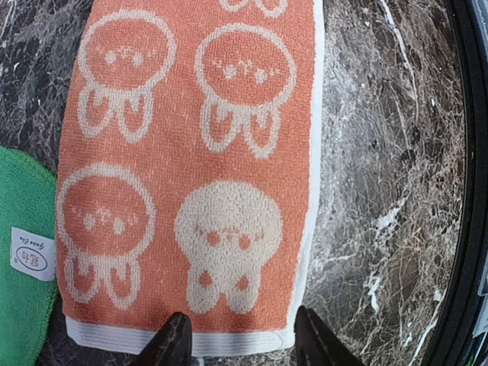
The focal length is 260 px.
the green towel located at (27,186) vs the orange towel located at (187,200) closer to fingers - The orange towel
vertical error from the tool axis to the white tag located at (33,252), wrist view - Up 10 millimeters
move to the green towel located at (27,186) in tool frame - Left 113 millimeters, up 42 millimeters, forward 34 millimeters
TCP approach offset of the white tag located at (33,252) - 20 millimeters
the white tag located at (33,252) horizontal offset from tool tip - Left 112 millimeters
